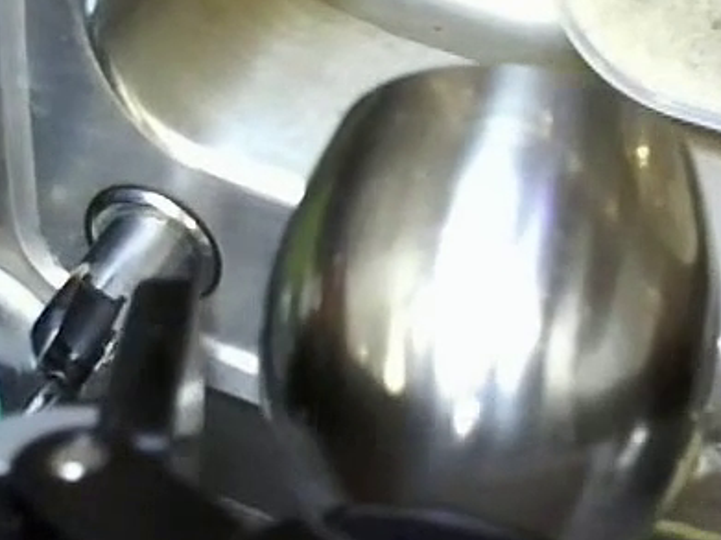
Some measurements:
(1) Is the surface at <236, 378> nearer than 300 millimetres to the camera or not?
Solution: no
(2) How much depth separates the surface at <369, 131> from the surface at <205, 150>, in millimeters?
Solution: 238 millimetres
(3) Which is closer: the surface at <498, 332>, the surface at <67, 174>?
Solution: the surface at <498, 332>
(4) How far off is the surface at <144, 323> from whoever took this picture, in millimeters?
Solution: 142 millimetres
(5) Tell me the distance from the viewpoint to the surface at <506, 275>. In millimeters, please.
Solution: 160 millimetres
